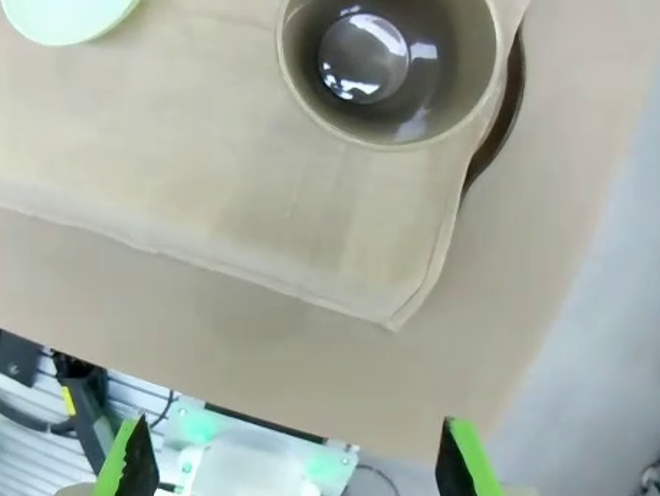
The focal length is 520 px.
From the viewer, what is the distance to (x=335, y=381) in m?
0.421

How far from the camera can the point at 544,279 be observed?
38.8cm

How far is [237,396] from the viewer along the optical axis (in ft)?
1.407

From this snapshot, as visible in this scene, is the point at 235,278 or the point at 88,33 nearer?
the point at 88,33

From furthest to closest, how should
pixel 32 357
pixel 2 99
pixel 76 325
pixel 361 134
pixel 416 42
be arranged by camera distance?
pixel 32 357 → pixel 76 325 → pixel 2 99 → pixel 416 42 → pixel 361 134

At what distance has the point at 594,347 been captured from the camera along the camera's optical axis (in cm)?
132.1

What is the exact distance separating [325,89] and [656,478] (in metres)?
1.759

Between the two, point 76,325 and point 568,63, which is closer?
point 568,63

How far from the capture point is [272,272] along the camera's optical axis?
38.6 cm

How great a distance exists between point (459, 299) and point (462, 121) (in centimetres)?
22.4

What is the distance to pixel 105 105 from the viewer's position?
0.343 metres

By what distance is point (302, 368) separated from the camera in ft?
1.370

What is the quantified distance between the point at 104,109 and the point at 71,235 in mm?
109

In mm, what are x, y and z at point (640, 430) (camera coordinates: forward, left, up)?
(1399, -1008, -560)

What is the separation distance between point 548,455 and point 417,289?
1344mm

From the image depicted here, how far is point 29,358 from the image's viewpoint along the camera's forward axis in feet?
1.902

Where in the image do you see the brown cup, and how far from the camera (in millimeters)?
(388, 42), 301 millimeters

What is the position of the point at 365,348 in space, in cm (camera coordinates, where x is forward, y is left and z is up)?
(41.0, -2.9, -8.0)
